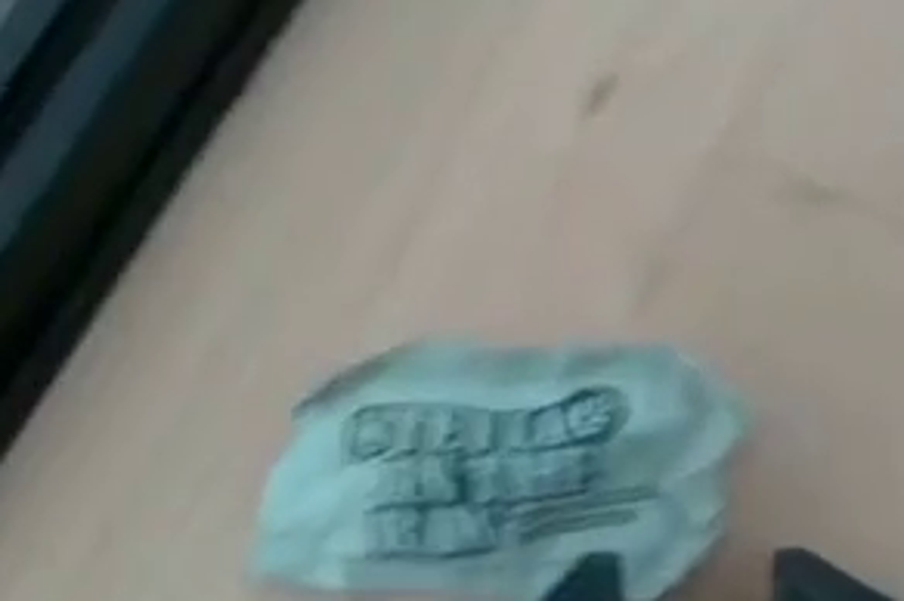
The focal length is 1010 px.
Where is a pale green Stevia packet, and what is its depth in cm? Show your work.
Pixel: (496, 456)
Edge pixels: (272, 472), (727, 479)
Size in the image = √((727 − 272)² + (479 − 472)²) = 455 px
Actual size ≈ 5.3 cm
Distance = focal length × actual size / size in the image = 1010 × 5.3 / 455 = 11.8 cm
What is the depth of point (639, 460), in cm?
11.1
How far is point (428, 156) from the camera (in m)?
0.125
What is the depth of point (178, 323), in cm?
12.5
